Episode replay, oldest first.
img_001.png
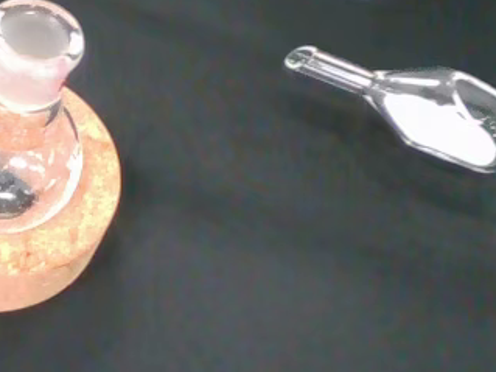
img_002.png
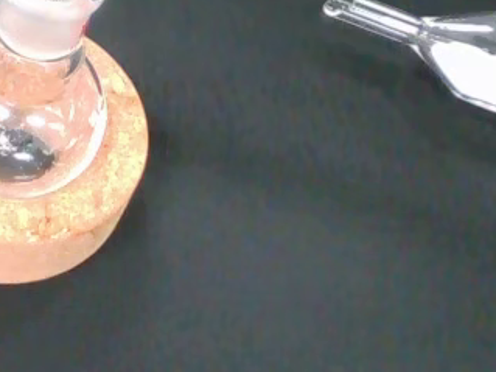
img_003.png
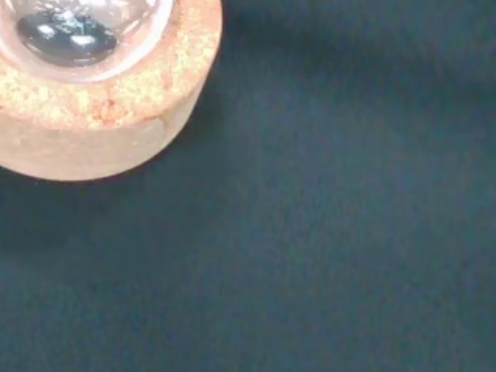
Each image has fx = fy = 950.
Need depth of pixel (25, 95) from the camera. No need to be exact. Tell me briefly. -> About 22 centimeters.
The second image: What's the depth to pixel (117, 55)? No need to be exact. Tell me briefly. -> 33 centimeters.
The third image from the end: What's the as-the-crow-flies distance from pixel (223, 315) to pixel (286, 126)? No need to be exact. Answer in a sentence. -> My estimate is 9 centimeters.
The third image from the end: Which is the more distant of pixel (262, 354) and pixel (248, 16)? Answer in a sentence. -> It's pixel (248, 16).
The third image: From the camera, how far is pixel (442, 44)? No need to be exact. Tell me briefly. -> Looks like 30 centimeters.
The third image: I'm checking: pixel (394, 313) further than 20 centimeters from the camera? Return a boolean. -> True
